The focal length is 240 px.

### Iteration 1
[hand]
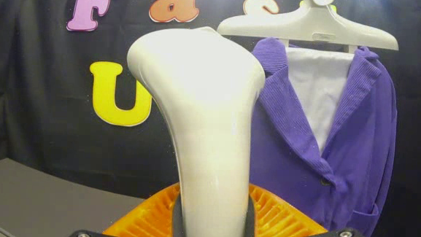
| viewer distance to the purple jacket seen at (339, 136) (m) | 0.36 |
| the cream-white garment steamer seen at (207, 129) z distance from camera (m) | 0.12 |

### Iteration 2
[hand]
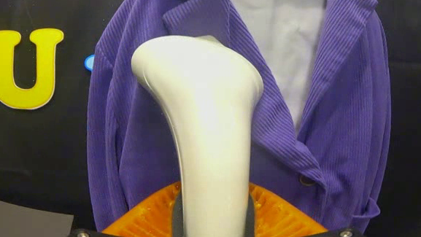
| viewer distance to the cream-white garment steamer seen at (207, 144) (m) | 0.12 |
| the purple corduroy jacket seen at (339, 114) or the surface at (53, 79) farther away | surface at (53, 79) |
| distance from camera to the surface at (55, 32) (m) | 0.62 |

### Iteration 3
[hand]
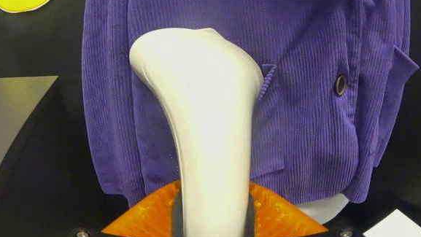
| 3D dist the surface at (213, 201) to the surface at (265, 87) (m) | 0.14 |
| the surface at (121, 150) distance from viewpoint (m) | 0.24 |
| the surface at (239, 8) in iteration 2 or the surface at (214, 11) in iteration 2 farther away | surface at (239, 8) in iteration 2 |
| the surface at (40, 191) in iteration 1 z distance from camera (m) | 0.47 |
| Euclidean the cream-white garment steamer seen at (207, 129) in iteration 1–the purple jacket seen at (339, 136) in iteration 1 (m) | 0.33 |
